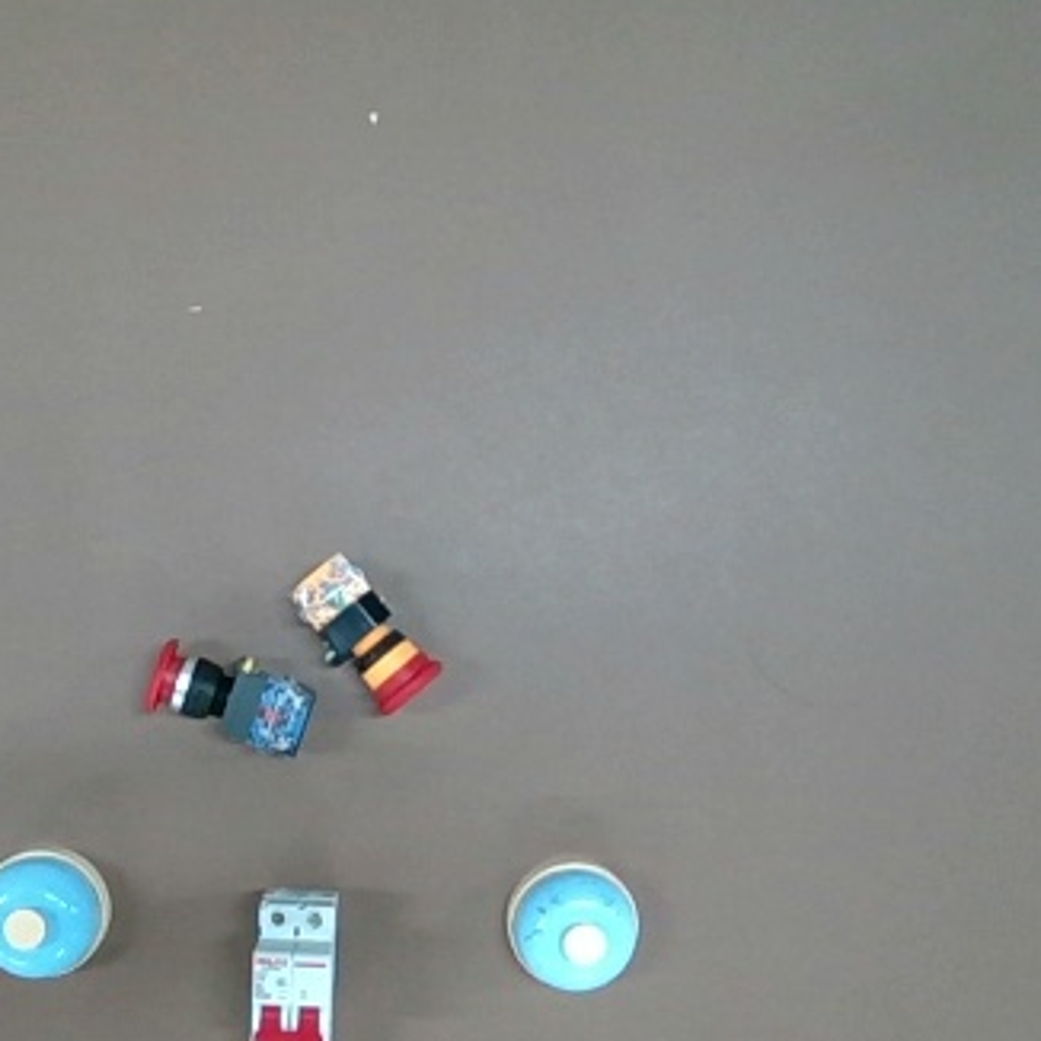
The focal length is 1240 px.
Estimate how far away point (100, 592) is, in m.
0.616
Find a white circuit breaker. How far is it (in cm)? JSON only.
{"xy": [298, 918], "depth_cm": 58.2}
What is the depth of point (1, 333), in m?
0.609
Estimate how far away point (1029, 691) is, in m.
0.616
